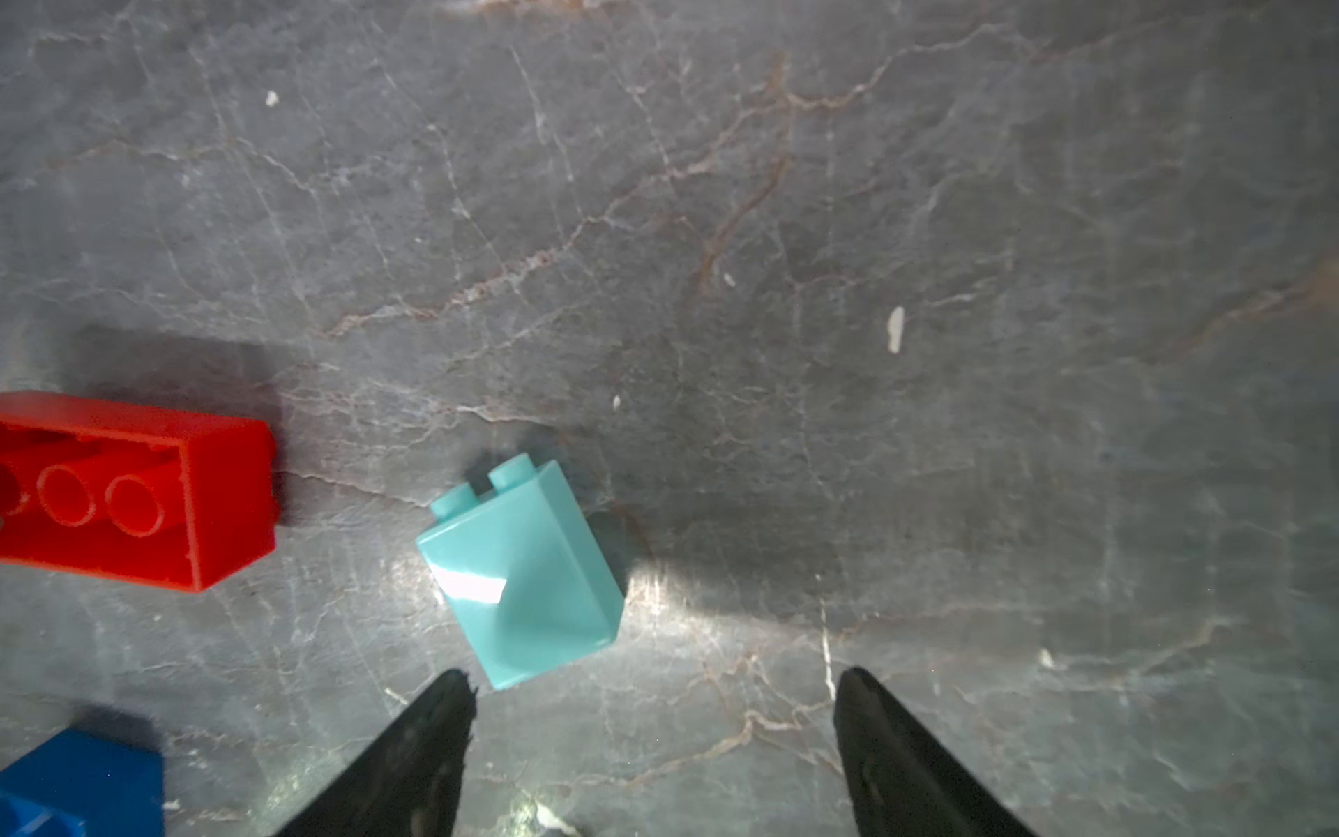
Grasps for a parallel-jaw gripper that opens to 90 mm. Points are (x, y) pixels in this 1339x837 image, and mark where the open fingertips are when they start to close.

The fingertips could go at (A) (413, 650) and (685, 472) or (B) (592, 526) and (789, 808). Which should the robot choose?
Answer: A

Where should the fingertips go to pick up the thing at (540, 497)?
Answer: [[437, 598], [635, 505]]

